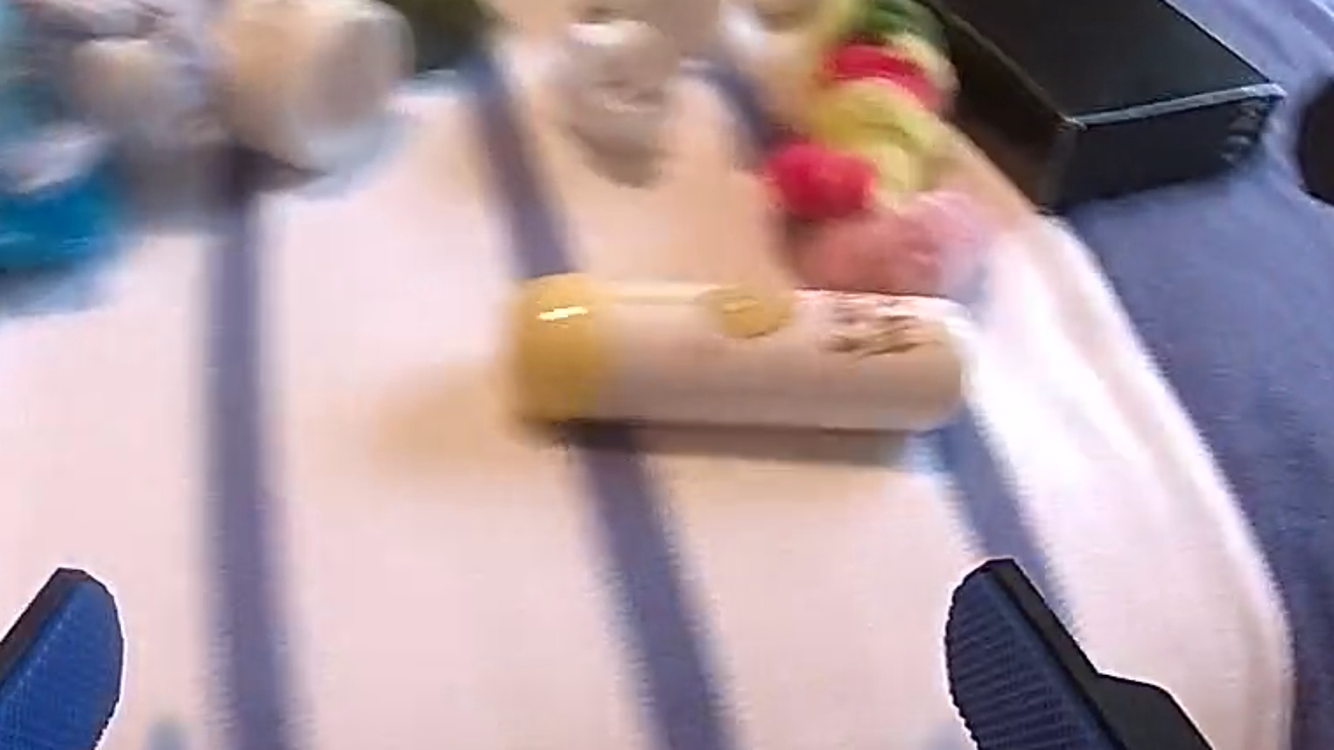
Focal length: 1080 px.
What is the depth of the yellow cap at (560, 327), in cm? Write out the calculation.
Actual span ≈ 2.1 cm
Endpoints: (560, 274), (560, 421)
Span in the image = 421 − 274 = 147 px
Depth = focal length × actual span ÷ span in the image = 1080 × 2.1 ÷ 147 = 15.4 cm
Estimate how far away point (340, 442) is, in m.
0.155
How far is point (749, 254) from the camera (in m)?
0.185
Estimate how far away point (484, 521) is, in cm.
14.5
